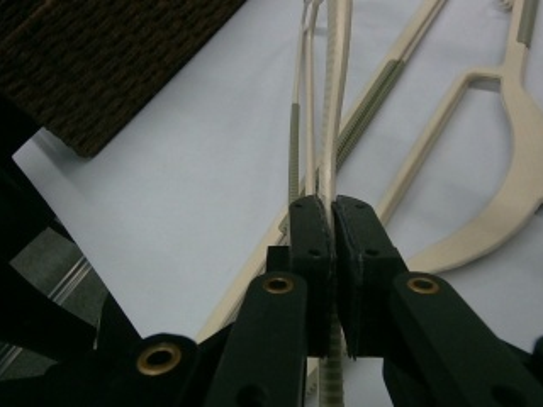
the spot at <241, 38> z distance from camera:
39.9 centimeters.
camera-to-spot at <143, 268> distance:
28.3 centimeters.
sensor-to-spot at <436, 251> distance:
18.4 centimeters.
the spot at <498, 87> depth (from camera):
22.0 centimeters.
sensor-to-spot at <124, 170> distance:
36.8 centimeters.
spatial distance the spot at <436, 251> to the spot at <372, 85>:
13.3 centimeters.
closer to camera (the spot at <372, 85> vs the spot at <167, 206>):
The spot at <372, 85>.
